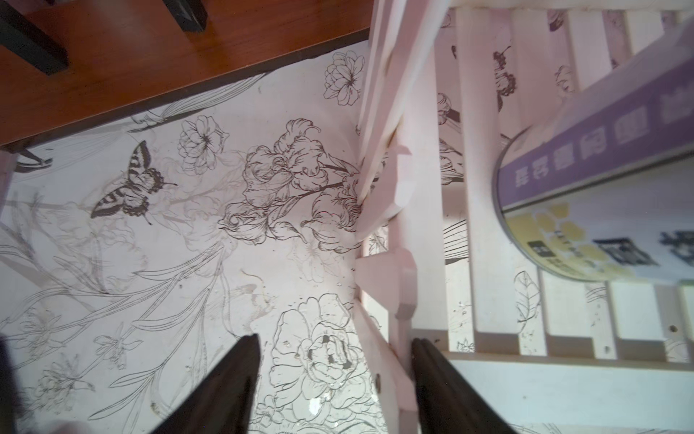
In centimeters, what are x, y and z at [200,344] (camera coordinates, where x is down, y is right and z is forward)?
(11.8, -12.9, 23.2)

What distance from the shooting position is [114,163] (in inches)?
10.37

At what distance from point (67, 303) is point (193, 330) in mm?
130

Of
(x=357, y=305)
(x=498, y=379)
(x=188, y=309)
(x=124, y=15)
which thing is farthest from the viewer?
(x=124, y=15)

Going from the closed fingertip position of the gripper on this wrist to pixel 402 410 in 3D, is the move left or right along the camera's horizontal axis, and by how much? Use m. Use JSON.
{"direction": "right", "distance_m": 0.020}

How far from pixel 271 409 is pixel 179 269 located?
0.501 ft

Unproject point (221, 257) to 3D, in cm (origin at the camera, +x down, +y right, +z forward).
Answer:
(4.3, -11.5, 24.6)

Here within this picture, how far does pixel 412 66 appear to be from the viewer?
84mm

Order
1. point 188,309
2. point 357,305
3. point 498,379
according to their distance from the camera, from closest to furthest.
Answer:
point 498,379
point 357,305
point 188,309

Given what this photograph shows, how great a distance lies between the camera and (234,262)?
24.5 centimetres

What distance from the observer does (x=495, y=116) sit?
0.412 ft

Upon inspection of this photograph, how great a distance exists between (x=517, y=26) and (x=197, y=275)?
0.306 meters

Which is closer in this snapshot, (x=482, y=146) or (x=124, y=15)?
(x=482, y=146)

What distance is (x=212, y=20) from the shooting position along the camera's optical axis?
0.912 ft

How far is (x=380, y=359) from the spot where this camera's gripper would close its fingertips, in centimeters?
2.1

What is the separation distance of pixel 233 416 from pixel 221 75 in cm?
29.3

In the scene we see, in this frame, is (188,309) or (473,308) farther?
(188,309)

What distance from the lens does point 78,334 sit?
23.4 centimetres

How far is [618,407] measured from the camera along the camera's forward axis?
9.5 centimetres

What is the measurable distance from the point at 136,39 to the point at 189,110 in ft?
0.311

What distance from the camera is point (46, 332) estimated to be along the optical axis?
0.234 meters

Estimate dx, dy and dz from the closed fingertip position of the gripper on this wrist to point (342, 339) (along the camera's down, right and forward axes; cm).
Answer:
(6.3, 0.6, 13.7)

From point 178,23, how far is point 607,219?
376 mm

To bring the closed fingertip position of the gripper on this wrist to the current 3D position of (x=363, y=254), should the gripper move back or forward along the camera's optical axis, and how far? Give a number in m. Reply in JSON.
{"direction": "forward", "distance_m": 0.144}

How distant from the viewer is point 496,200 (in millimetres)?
114

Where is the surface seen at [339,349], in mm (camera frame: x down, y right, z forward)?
(122, 3, 230)

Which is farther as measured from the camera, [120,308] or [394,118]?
[120,308]
